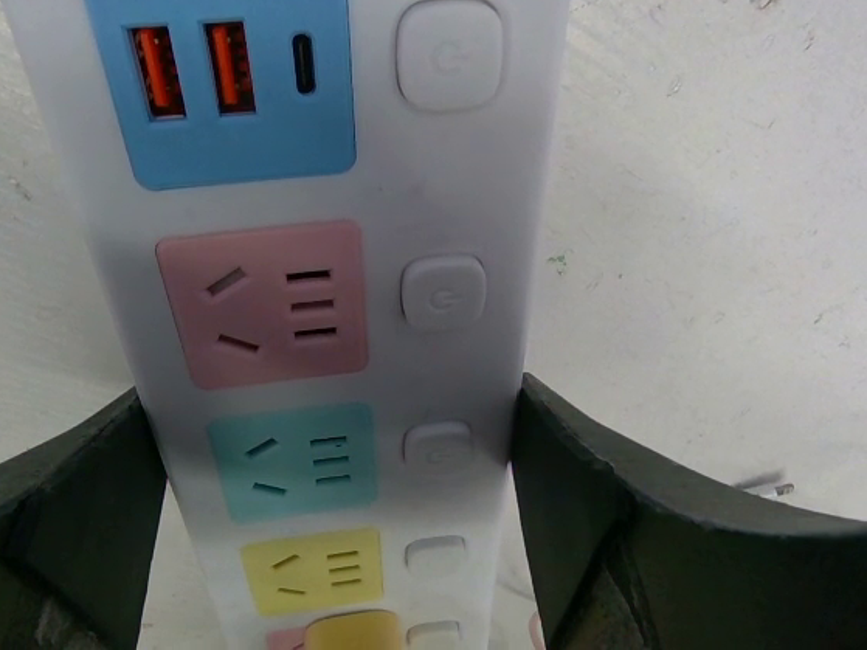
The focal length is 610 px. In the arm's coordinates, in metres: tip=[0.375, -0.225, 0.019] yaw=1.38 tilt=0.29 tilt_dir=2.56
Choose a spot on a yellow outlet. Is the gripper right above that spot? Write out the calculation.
Yellow outlet: at (324, 571)
Spot straight below the gripper: (347, 382)
Offset right in the picture ≈ -0.008 m
Offset up in the picture ≈ -0.042 m
Picture right, in the arm's axes = (cos(yaw), sin(yaw)) = (cos(1.38), sin(1.38)) = (0.190, 0.982)
Picture up, in the arm's axes = (-sin(yaw), cos(yaw)) = (-0.982, 0.190)
Move = offset right × picture right + offset up × picture up = -0.008 × (0.190, 0.982) + (-0.042) × (-0.982, 0.190) = (0.040, -0.016) m
New position = tip + move = (0.375, -0.225) + (0.040, -0.016) = (0.415, -0.241) m
Length of the move = √(0.040² + (-0.016)²) = 0.043 m
Lined up (within 0.02 m)? 0.043 ≥ 0.02, so no
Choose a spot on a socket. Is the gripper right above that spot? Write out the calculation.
Socket: at (265, 300)
Spot straight below the gripper: (347, 382)
Offset right in the picture ≈ -0.016 m
Offset up in the picture ≈ 0.041 m
Picture right, in the arm's axes = (cos(yaw), sin(yaw)) = (cos(1.38), sin(1.38)) = (0.190, 0.982)
Picture up, in the arm's axes = (-sin(yaw), cos(yaw)) = (-0.982, 0.190)
Move = offset right × picture right + offset up × picture up = -0.016 × (0.190, 0.982) + 0.041 × (-0.982, 0.190) = (-0.043, -0.008) m
New position = tip + move = (0.375, -0.225) + (-0.043, -0.008) = (0.332, -0.233) m
Length of the move = √((-0.043)² + (-0.008)²) = 0.044 m
Lined up (within 0.02 m)? 0.044 ≥ 0.02, so no
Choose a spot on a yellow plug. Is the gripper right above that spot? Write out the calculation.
Yellow plug: at (376, 625)
Spot straight below the gripper: (347, 382)
Offset right in the picture ≈ 0.004 m
Offset up in the picture ≈ -0.069 m
Picture right, in the arm's axes = (cos(yaw), sin(yaw)) = (cos(1.38), sin(1.38)) = (0.190, 0.982)
Picture up, in the arm's axes = (-sin(yaw), cos(yaw)) = (-0.982, 0.190)
Move = offset right × picture right + offset up × picture up = 0.004 × (0.190, 0.982) + (-0.069) × (-0.982, 0.190) = (0.069, -0.009) m
New position = tip + move = (0.375, -0.225) + (0.069, -0.009) = (0.444, -0.234) m
Length of the move = √(0.069² + (-0.009)²) = 0.070 m
Lined up (within 0.02 m)? 0.070 ≥ 0.02, so no
